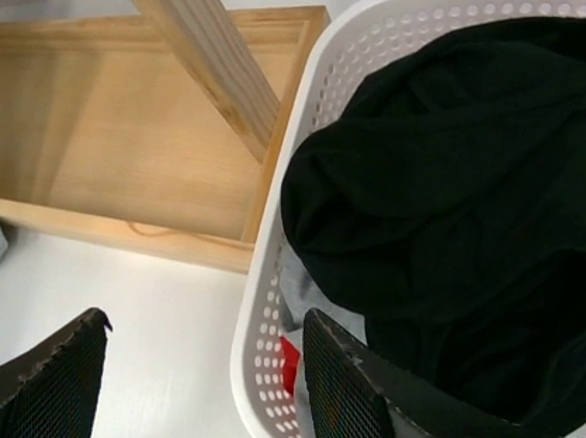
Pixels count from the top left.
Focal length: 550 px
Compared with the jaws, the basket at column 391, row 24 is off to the right.
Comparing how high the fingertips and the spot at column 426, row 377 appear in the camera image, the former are higher.
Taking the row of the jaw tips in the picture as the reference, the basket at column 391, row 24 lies above it.
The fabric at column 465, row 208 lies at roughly 10 inches from the camera.
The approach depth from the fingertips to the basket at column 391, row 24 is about 12 inches.
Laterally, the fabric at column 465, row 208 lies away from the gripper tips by 5 inches to the right.
